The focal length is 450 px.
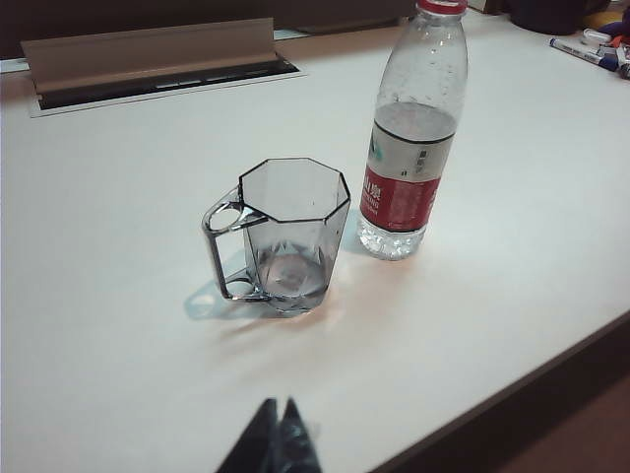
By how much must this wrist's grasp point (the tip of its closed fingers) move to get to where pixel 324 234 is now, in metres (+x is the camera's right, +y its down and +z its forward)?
(0.010, -0.040, 0.210)

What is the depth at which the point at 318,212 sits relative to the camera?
35.6 cm

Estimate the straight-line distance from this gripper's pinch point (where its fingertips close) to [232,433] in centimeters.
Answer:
21.6

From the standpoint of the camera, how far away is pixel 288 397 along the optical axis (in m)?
0.31

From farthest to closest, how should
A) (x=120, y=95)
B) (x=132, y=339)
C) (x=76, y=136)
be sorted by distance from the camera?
(x=120, y=95) > (x=76, y=136) > (x=132, y=339)

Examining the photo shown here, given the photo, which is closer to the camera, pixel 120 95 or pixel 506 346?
pixel 506 346

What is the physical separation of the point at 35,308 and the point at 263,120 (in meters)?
0.36

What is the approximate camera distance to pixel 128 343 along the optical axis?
0.33 m

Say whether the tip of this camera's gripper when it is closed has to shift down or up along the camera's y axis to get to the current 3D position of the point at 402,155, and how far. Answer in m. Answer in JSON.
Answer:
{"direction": "up", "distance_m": 0.101}

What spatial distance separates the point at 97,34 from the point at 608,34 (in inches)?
37.18

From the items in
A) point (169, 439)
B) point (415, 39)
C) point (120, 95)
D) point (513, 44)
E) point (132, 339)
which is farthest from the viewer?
point (513, 44)

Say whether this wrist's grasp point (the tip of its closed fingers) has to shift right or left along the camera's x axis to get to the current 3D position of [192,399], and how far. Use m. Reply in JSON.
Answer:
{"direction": "left", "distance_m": 0.079}

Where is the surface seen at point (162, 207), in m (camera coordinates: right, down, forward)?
(-0.160, -0.030, 0.448)

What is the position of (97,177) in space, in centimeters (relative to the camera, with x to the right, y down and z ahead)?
(-23.9, -6.3, 47.6)

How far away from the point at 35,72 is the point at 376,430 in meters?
0.64

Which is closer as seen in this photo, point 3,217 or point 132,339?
point 132,339

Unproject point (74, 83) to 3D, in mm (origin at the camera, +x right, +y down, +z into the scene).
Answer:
(-352, -219, 636)

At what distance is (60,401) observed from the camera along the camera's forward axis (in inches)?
11.57

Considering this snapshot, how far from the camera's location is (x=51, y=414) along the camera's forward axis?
287 mm

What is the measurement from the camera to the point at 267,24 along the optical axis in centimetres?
74.3

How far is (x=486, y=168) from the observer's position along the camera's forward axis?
1.793ft

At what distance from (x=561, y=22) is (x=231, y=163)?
33.06 inches

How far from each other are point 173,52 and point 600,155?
0.63m

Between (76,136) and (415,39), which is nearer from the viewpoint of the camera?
(415,39)

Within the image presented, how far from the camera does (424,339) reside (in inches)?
13.81

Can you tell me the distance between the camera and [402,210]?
0.38 metres

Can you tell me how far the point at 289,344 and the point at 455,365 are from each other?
0.12 m
